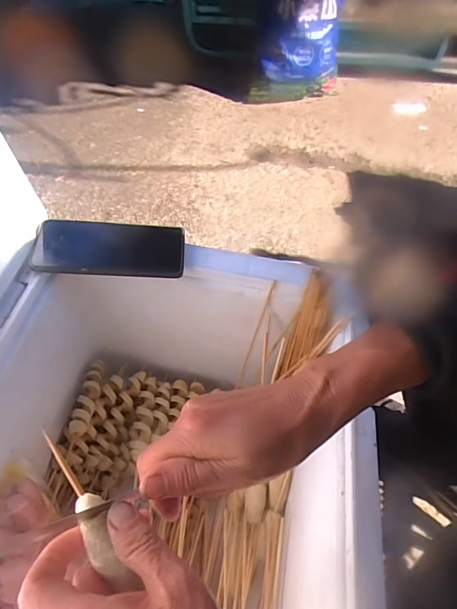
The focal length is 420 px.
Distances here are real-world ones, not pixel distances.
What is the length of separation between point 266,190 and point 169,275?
95.7 centimetres

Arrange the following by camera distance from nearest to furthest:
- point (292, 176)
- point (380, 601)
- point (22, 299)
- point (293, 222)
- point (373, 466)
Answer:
point (380, 601) < point (373, 466) < point (22, 299) < point (293, 222) < point (292, 176)

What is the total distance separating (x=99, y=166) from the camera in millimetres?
1410

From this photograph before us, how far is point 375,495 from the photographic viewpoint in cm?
34.2

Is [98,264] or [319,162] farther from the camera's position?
[319,162]

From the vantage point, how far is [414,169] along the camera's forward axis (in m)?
1.356

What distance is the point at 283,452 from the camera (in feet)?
0.828

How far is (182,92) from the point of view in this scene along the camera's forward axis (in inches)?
65.51

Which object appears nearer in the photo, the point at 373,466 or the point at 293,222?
the point at 373,466

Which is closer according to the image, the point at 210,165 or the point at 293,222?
the point at 293,222

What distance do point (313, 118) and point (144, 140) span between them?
2.132 ft

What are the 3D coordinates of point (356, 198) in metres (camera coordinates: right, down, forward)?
(0.399, -0.333, 1.302)

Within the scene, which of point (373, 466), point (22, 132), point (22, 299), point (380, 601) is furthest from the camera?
point (22, 132)

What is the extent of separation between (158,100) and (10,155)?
137.4 centimetres

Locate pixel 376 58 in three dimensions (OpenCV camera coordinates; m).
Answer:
(0.597, -0.994, 1.684)

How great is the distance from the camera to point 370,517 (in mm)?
333

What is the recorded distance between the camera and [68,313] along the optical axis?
0.531 metres

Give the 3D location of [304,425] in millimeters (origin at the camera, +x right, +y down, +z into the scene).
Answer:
(47, 75, 256)

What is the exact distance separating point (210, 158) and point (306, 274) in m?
1.088

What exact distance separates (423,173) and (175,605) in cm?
145.0

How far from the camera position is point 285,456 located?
0.253 meters

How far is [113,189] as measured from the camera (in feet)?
4.389

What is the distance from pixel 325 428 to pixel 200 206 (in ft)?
3.688
